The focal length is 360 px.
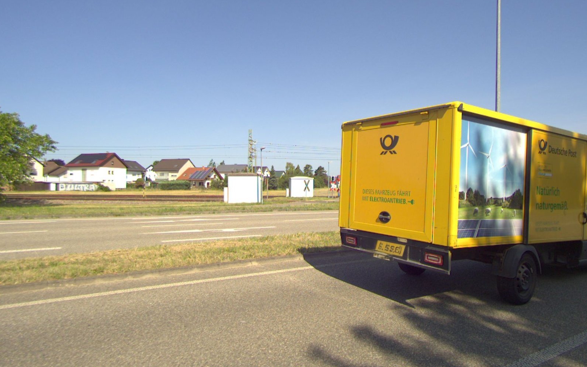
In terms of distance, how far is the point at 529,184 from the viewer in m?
4.81

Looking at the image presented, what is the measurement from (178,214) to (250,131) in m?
30.1

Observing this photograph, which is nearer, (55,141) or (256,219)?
(256,219)

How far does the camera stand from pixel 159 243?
8222 mm

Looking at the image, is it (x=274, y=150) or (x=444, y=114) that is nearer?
(x=444, y=114)

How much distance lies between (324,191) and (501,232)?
226cm

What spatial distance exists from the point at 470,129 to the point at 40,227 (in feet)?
43.6

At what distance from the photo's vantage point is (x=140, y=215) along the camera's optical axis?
1711 centimetres

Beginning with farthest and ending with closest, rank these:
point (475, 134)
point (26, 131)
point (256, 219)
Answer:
point (26, 131) → point (256, 219) → point (475, 134)

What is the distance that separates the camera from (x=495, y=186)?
14.3 feet

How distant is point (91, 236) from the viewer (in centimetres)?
1005

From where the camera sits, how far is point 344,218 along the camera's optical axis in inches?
142

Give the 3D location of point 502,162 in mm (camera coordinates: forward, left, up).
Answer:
(4454, -2470, 247)

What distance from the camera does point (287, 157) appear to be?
439 cm

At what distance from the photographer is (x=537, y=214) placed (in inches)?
204

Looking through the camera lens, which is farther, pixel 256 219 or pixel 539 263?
pixel 256 219

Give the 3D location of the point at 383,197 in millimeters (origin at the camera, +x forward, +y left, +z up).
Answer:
(3342, -808, -118)

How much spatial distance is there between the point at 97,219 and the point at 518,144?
15.2m

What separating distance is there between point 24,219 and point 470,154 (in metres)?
16.9

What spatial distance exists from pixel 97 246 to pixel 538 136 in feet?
29.9

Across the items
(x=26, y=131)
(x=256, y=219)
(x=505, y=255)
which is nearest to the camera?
(x=505, y=255)

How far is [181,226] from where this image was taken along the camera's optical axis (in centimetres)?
1257

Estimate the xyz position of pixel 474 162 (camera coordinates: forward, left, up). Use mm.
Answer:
(4196, -2019, 223)
